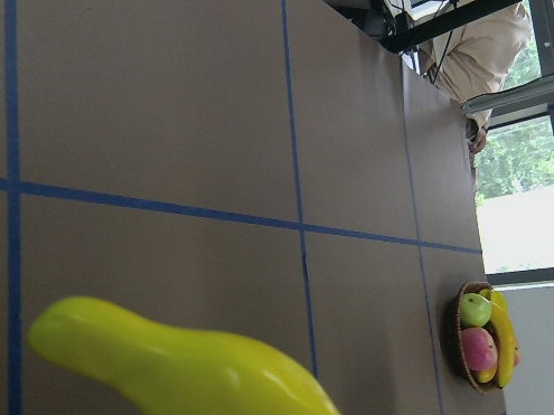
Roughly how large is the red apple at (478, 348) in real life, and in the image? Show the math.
True size ~ 8.2 cm
Opposite edges: (472, 328), (485, 368)
Size in the image = sqrt((485 - 472)**2 + (368 - 328)**2) = 42 px
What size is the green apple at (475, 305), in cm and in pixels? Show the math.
True size ~ 6.7 cm
Opposite edges: (475, 293), (475, 326)
Size in the image = 326 - 293 = 33 px
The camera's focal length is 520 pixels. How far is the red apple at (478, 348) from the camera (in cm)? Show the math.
Depth = focal length * true size / size in the image = 520 * 8.2 / 42 = 101.5 cm
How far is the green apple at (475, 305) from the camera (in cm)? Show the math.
Depth = focal length * true size / size in the image = 520 * 6.7 / 33 = 105.6 cm
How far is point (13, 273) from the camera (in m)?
0.400
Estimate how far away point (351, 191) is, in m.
0.841
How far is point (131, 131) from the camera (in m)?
0.512
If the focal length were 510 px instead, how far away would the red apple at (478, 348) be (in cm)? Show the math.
Depth = focal length * true size / size in the image = 510 * 8.2 / 42 = 99.6 cm
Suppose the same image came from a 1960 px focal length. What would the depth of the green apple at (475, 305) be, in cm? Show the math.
Depth = focal length * true size / size in the image = 1960 * 6.7 / 33 = 397.9 cm
